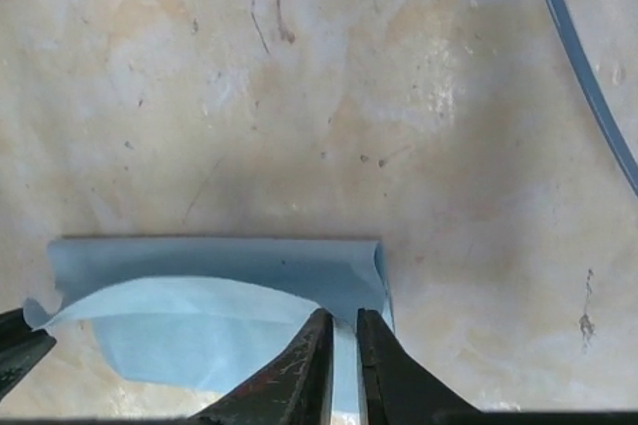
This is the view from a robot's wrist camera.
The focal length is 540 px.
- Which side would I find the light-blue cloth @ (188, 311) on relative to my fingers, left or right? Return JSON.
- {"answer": "left"}
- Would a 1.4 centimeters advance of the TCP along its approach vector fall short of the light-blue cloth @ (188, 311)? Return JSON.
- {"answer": true}
